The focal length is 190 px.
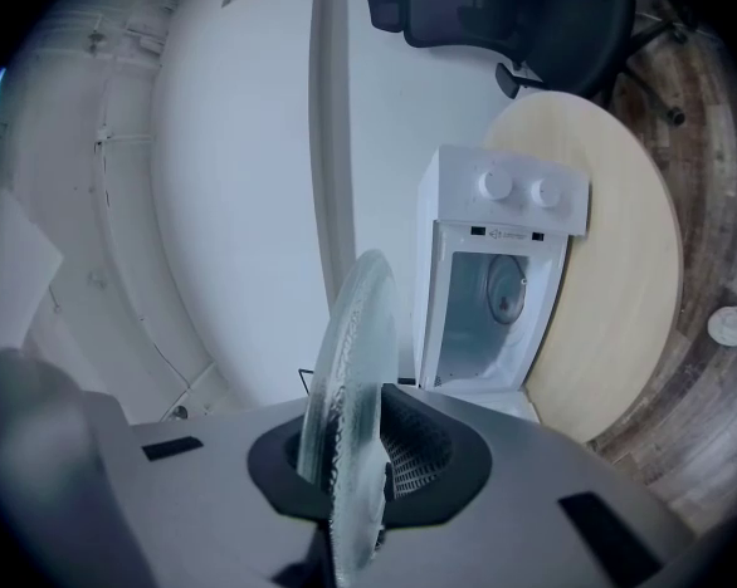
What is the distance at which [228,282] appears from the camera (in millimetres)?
1221

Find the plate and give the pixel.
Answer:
[352,357]

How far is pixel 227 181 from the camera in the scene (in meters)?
0.898

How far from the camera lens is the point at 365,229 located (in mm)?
1019

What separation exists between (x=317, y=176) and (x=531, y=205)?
94.9 centimetres

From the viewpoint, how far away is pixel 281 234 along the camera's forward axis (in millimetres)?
985

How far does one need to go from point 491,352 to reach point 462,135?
3.170ft

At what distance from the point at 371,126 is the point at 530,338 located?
1.076 m

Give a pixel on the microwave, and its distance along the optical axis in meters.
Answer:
(497, 288), 0.432 meters

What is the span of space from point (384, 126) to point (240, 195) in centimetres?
86.0

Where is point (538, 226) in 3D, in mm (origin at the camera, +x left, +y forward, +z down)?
(-228, 193, -93)

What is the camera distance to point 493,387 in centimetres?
33.4

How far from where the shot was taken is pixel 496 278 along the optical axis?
1.443ft

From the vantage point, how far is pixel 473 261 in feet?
1.607

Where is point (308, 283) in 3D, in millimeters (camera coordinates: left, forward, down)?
(349, 1090, -63)

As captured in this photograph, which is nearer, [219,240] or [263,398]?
[219,240]

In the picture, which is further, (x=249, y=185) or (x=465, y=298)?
(x=249, y=185)

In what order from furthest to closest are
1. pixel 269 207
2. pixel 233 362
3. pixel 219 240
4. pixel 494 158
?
pixel 233 362 → pixel 219 240 → pixel 269 207 → pixel 494 158

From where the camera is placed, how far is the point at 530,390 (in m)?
0.300
